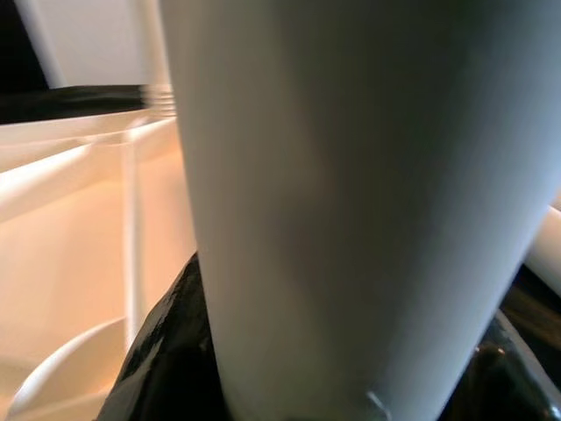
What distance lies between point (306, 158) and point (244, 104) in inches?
0.47

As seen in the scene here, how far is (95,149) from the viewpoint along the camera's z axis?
0.238 metres

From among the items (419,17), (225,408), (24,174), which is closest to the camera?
(419,17)

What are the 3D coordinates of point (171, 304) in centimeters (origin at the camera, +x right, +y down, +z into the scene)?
(-2.0, 1.8, 6.4)

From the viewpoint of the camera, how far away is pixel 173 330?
0.061 m

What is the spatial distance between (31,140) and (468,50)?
281 mm

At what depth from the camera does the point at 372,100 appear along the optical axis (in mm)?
42

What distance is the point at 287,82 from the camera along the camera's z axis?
4.4 cm

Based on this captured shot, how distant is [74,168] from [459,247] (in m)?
0.237

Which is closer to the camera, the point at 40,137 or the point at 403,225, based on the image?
the point at 403,225

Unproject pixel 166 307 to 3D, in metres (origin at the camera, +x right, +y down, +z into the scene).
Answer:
(-0.021, 0.019, 0.064)

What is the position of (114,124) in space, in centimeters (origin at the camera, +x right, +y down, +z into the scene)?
(-11.9, -5.8, 25.2)

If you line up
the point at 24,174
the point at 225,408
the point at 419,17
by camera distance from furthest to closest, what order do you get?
the point at 24,174 > the point at 225,408 > the point at 419,17

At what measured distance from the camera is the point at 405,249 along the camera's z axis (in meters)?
0.049

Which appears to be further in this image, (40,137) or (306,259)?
(40,137)

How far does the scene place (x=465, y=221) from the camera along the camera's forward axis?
0.049 m

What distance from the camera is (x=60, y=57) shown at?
49.7 cm

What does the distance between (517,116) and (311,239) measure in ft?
0.100

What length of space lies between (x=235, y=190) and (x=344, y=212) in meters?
0.016

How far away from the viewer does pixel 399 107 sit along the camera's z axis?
0.042 meters

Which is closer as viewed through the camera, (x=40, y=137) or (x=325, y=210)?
(x=325, y=210)

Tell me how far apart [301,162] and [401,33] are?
19mm

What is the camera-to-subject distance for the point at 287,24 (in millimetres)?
42
